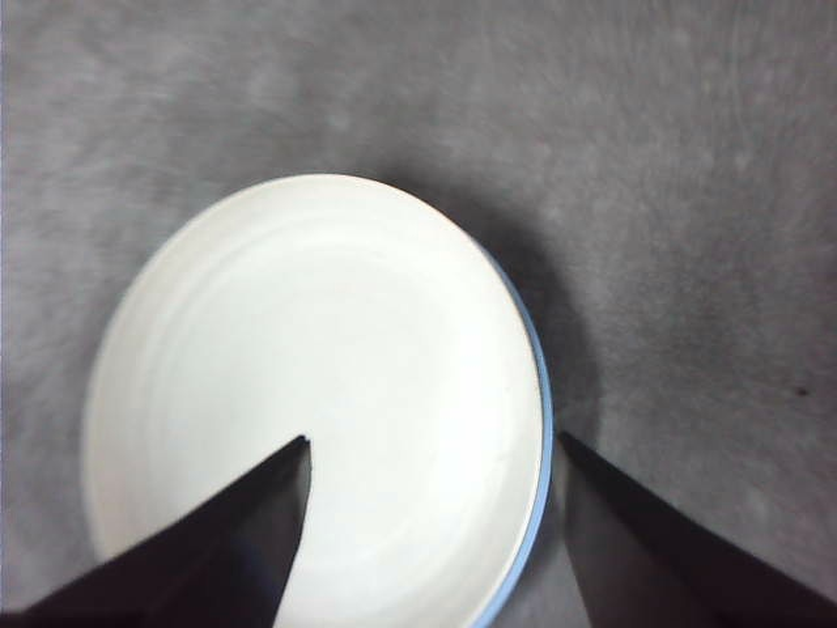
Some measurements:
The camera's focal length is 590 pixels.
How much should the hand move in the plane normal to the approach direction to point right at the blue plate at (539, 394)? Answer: Aligning the claw with the blue plate at (539, 394) in the gripper frame takes 36 mm to the right and 24 mm down.
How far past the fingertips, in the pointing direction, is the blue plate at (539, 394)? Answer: 69 mm along the approach axis.
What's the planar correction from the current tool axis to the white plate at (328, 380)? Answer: You'd move 44 mm to the left and 49 mm down.
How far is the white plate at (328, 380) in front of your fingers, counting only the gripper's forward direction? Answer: About 125 mm along the axis.
